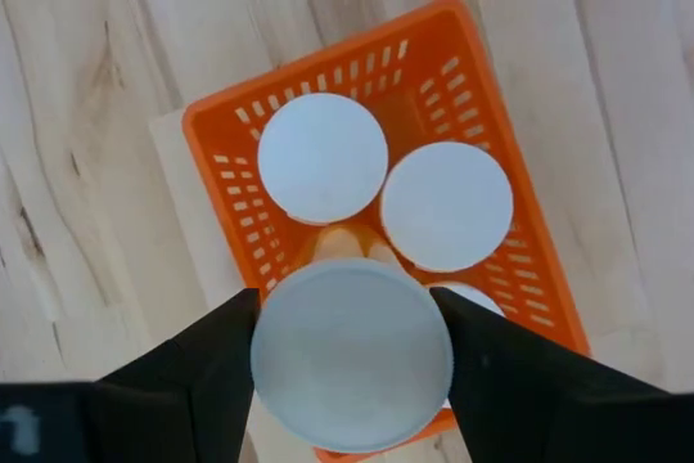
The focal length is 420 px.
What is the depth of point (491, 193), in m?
0.14
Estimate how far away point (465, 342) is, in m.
0.09
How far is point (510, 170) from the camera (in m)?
0.15
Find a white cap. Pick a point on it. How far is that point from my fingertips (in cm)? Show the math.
Where the fingertips would meet: pixel (349, 307), depth ~ 11.0 cm
White cap: pixel (273, 350), depth ~ 8.7 cm
Ahead = object depth - fingertip depth = 8.7 - 11.0 = -2.3 cm
Right of the fingertips ~ -1.8 cm
Down from the fingertips ~ 0.5 cm
Total distance = sqrt(ahead**2 + right**2 + down**2) = sqrt((-2.3)**2 + (-1.8)**2 + 0.5**2) = 3.0 cm
